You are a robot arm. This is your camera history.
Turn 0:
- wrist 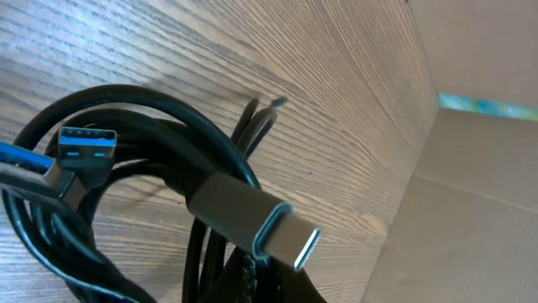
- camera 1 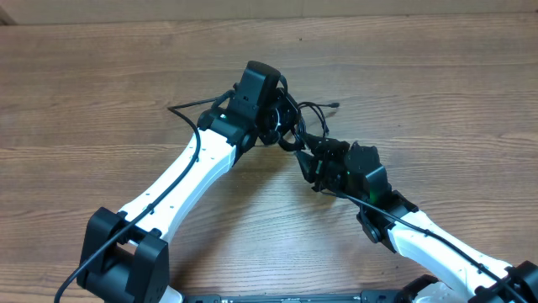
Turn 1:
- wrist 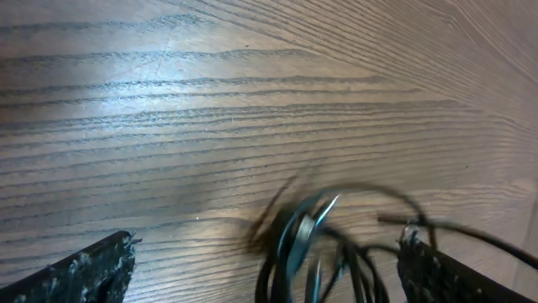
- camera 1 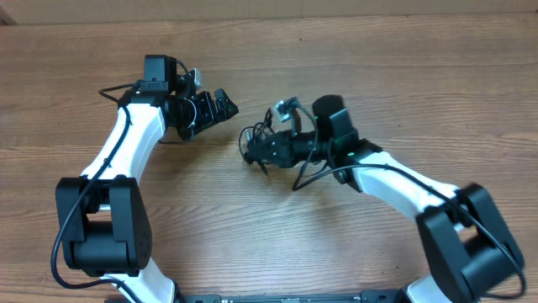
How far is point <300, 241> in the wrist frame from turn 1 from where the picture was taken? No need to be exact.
23 centimetres

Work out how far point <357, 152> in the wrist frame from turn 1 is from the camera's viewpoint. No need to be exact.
26 centimetres

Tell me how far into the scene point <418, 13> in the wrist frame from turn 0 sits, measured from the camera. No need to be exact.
49 centimetres

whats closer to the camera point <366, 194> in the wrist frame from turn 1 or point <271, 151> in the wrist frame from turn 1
point <271, 151> in the wrist frame from turn 1

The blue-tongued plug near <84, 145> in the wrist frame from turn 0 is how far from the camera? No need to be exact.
9 centimetres

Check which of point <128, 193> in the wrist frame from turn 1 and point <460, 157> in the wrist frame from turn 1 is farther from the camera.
point <460, 157> in the wrist frame from turn 1

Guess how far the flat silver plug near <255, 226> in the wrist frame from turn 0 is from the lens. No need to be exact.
8 centimetres

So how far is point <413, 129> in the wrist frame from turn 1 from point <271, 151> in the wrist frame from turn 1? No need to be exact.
20 centimetres

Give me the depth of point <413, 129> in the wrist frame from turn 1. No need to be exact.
31 centimetres

